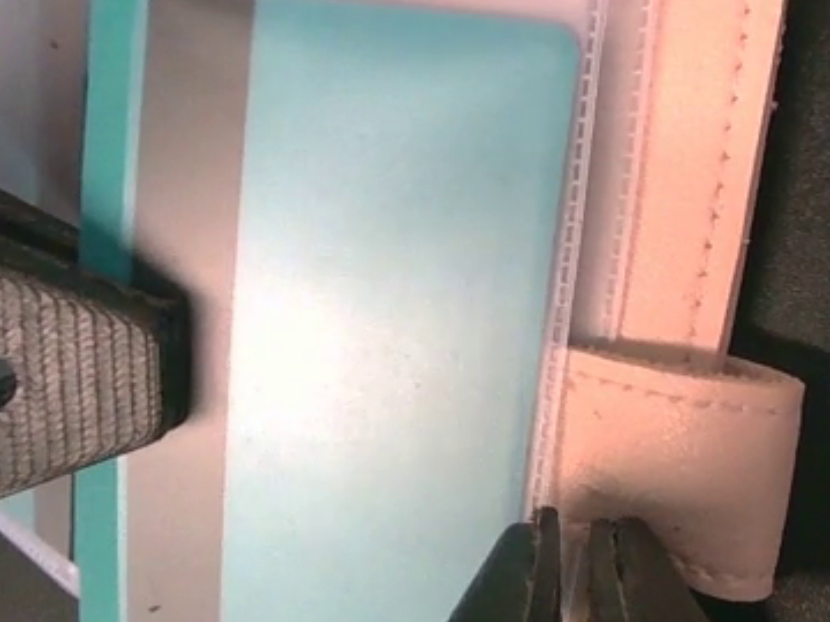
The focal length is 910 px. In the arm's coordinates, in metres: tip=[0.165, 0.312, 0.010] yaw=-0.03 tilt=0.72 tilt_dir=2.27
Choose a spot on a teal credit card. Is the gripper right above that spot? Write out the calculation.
Teal credit card: at (346, 171)
Going straight down, the gripper lands at: (577, 570)
Error right in the picture ~ -0.019 m
Error up in the picture ~ 0.042 m
Picture right, in the arm's axes = (cos(yaw), sin(yaw)) = (cos(-0.03), sin(-0.03)) = (1.000, -0.030)
Picture up, in the arm's axes = (-sin(yaw), cos(yaw)) = (0.030, 1.000)
Move = error right * picture right + error up * picture up = -0.019 * (1.000, -0.030) + 0.042 * (0.030, 1.000) = (-0.018, 0.043) m
Goal = tip + move = (0.165, 0.312) + (-0.018, 0.043) = (0.147, 0.355) m
Distance to move = sqrt((-0.018)**2 + 0.043**2) = 0.047 m
Lined up (within 0.02 m)? 0.047 >= 0.02, so no
